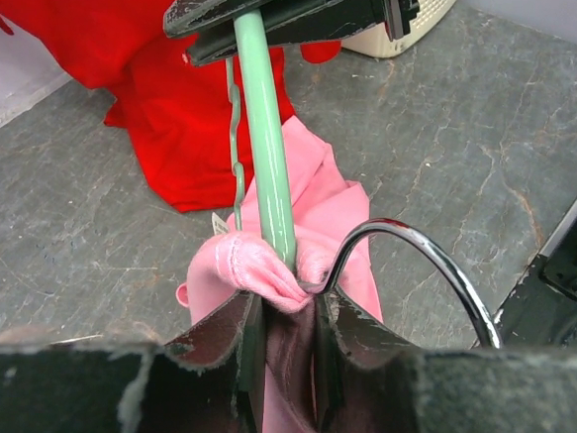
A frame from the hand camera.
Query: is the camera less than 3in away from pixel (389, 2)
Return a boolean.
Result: false
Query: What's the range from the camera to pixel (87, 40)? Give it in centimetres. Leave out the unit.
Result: 45.4
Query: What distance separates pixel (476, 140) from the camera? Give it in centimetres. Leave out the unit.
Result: 47.6
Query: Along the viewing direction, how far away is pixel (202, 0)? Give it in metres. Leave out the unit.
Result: 0.151
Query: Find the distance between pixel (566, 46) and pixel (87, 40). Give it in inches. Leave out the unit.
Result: 25.0
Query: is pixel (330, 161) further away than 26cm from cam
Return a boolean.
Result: true
